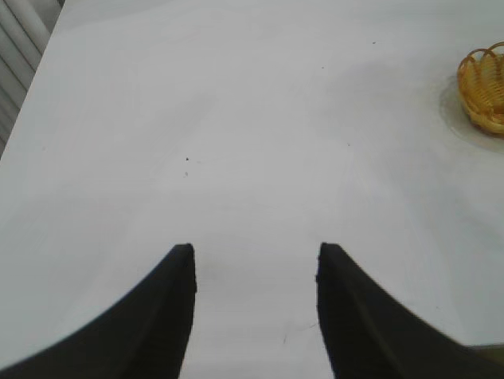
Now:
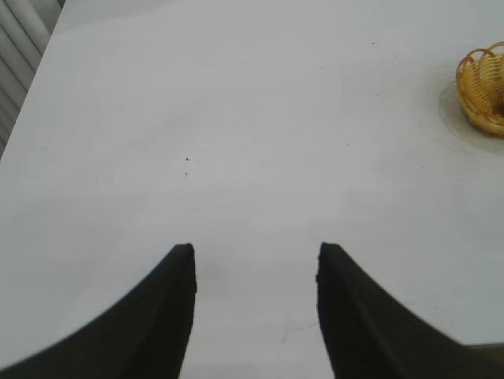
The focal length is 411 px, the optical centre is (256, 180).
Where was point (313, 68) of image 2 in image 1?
[313, 67]
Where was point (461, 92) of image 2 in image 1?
[462, 91]
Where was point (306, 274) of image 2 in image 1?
[306, 275]
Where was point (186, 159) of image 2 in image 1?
[186, 158]
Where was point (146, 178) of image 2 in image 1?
[147, 178]
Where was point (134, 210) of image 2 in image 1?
[134, 210]
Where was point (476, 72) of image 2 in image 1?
[477, 72]
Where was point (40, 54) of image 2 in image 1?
[40, 54]
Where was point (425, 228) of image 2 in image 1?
[426, 228]
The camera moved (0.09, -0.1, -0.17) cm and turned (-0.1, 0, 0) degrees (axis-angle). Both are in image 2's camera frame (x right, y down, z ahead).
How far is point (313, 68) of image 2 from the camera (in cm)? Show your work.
In image 1: (313, 67)
Lens distortion: small
With the camera's turn undone = (313, 67) rotated by (0.1, 0, 0) degrees = (313, 66)
Shift in y = 66 - 68 = -2 px, too small to triangulate
Depth: about 50.6 cm
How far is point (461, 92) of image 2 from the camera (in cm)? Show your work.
In image 1: (462, 91)
Lens distortion: small
With the camera's turn undone = (462, 91) rotated by (0.1, 0, 0) degrees = (462, 90)
Shift in y = 90 - 92 = -2 px, too small to triangulate
Depth: about 44.0 cm
